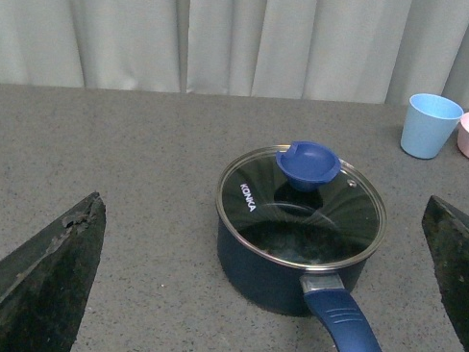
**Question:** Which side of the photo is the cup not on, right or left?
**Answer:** left

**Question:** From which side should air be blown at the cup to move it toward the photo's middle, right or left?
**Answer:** right

